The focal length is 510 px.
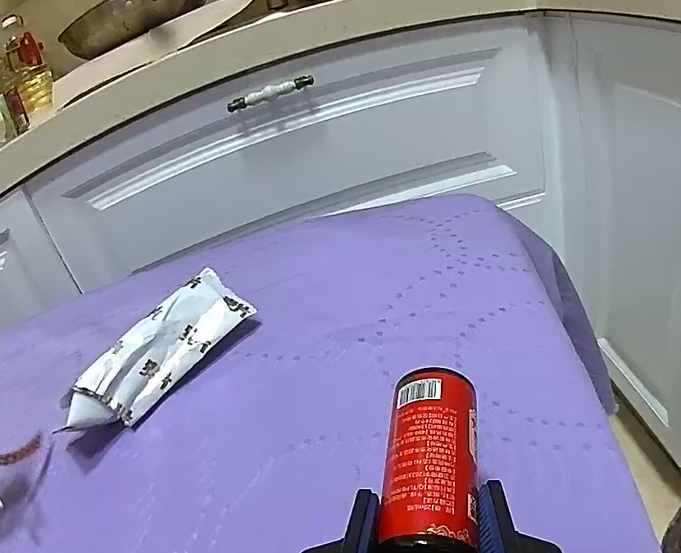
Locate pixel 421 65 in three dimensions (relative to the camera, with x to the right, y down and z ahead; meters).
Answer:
(0.103, -0.306, 0.675)

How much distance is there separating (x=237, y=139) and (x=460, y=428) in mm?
644

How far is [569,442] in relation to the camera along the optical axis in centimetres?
15.8

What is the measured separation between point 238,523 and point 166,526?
1.40 inches

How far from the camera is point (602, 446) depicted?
15.3 centimetres

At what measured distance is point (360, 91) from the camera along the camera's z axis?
685mm

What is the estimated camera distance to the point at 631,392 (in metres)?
0.726

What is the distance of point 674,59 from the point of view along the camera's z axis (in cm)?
42.6

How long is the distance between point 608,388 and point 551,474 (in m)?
0.409

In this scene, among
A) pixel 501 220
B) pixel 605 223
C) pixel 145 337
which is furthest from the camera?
pixel 605 223

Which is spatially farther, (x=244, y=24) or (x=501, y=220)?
(x=244, y=24)

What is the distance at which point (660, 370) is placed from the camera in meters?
0.633

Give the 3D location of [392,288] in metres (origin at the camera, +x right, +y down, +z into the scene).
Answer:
(0.028, 0.007, 0.275)

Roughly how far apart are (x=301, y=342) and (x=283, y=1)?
0.606m

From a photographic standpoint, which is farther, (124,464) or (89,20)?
(89,20)

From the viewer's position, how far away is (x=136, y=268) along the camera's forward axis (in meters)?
0.750

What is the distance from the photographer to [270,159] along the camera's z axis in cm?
70.9

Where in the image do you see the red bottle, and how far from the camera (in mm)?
(431,461), 108 mm
